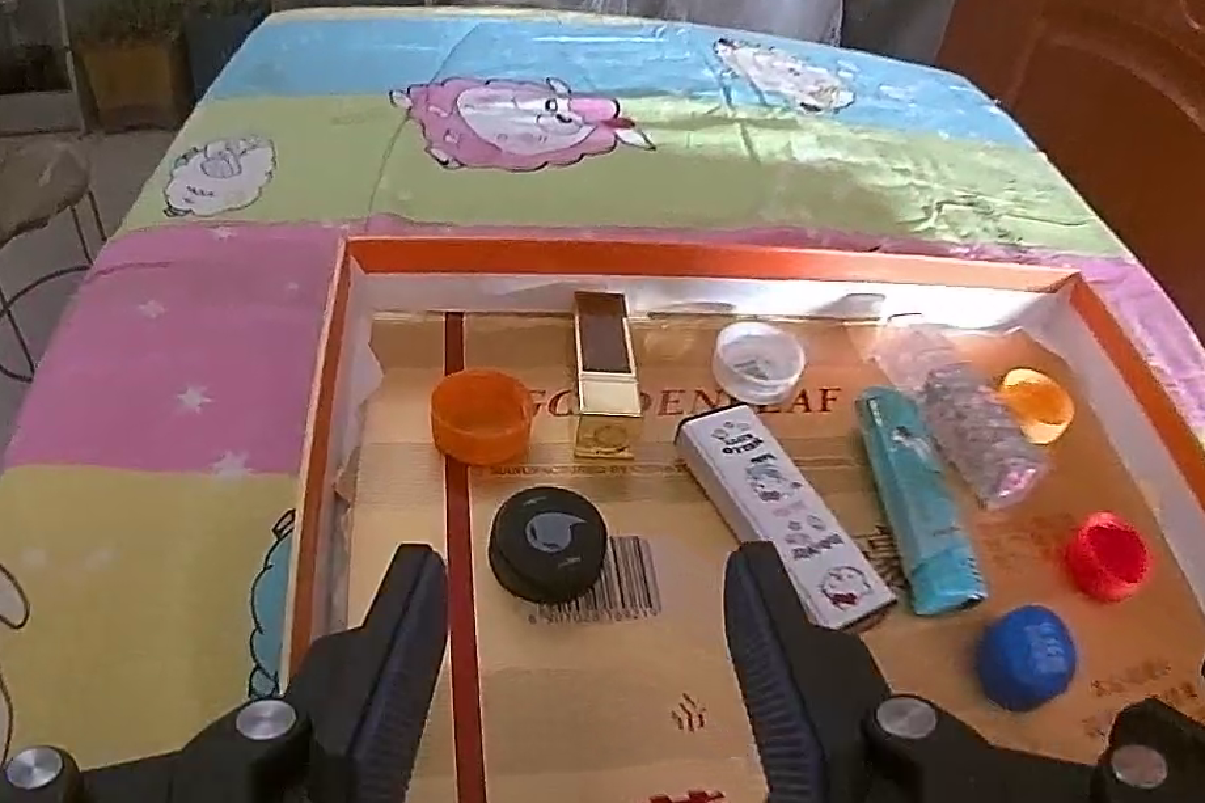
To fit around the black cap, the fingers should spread 2.9 cm.
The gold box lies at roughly 22.8 cm from the camera.
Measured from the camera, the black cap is 19.7 cm away.
